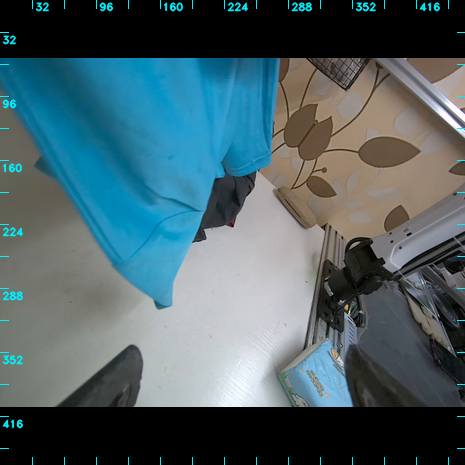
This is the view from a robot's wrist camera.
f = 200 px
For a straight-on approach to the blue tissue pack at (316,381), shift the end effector 10.2cm right and 20.4cm down.
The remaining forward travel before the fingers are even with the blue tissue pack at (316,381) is 10.8cm.
